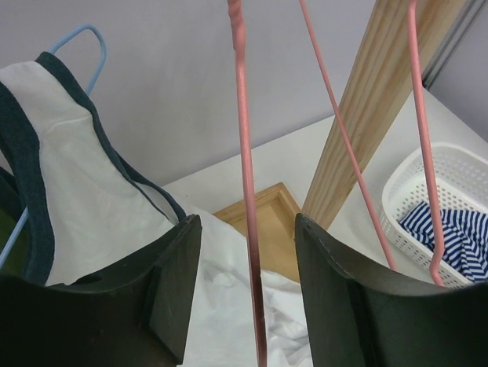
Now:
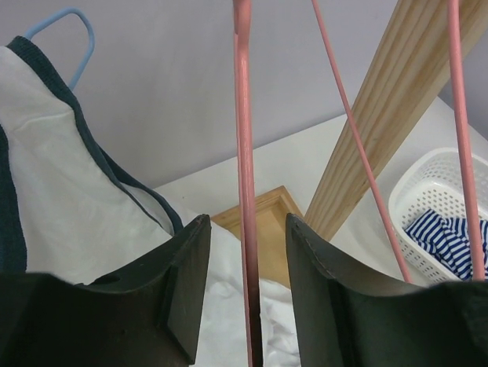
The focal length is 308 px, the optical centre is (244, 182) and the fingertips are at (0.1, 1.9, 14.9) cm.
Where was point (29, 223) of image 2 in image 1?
[55, 214]
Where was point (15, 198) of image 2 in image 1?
[44, 191]
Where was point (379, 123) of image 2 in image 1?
[362, 120]
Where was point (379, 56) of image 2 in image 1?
[359, 61]
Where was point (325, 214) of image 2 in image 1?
[321, 205]
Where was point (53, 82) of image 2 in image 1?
[74, 91]
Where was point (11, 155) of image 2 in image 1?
[41, 154]
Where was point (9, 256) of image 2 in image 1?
[41, 241]
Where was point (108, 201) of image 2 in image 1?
[121, 195]
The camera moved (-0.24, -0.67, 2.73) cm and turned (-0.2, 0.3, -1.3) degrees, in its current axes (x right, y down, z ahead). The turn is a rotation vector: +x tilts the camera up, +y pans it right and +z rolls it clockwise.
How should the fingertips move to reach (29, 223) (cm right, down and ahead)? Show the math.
Match in image 1: (55, 214)
Lens distortion: small
Without the rotation = (55, 214) rotated by (0.2, -0.3, 1.3) degrees = (52, 209)
Disparity in x = 52 - 29 = 23 px
Pixels from centre = 52 - 244 = -192 px
Depth = (focal length × move right - pixels from centre × move ahead) / disparity = (308 × (-0.24) - (-192) × 2.73) / 23 = (-73.92 - (-524.16)) / 23 = 450.24 / 23 = 19.6 cm
Right of the camera ≈ -13.9 cm
Down from the camera ≈ 2.6 cm
Offset = (right, down, depth) - fingertips = (-13.9, 2.6, 19.6) - (0.1, 1.9, 14.9) = (-14.0, 0.7, 4.7) cm
Is that point where the fingertips would close? no
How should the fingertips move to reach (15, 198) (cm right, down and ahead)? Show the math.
Match in image 1: (44, 191)
Lens distortion: small
Without the rotation = (44, 191) rotated by (0.2, -0.3, 1.3) degrees = (42, 185)
Disparity in x = 42 - 15 = 27 px
Pixels from centre = 42 - 244 = -202 px
Depth = (focal length × move right - pixels from centre × move ahead) / disparity = (308 × (-0.24) - (-202) × 2.73) / 27 = (-73.92 - (-551.46)) / 27 = 477.54 / 27 = 17.7 cm
Right of the camera ≈ -13.4 cm
Down from the camera ≈ 0.9 cm
Offset = (right, down, depth) - fingertips = (-13.4, 0.9, 17.7) - (0.1, 1.9, 14.9) = (-13.5, -1.0, 2.8) cm
Is that point where the fingertips would close? no
